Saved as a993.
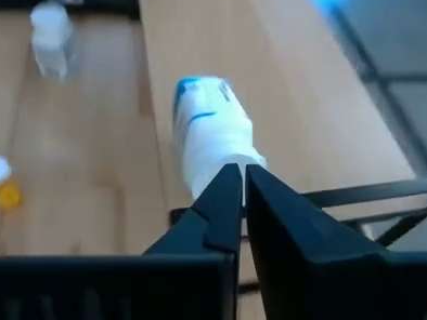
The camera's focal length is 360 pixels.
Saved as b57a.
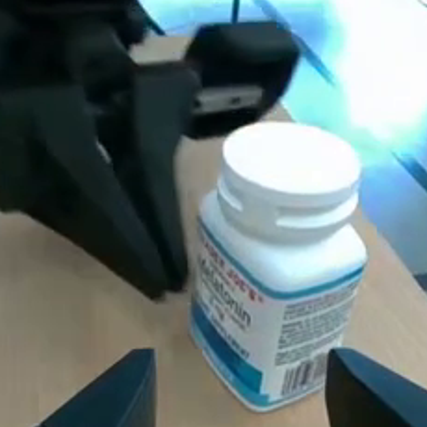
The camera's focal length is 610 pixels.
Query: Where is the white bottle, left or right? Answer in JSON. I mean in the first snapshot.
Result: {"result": "left"}
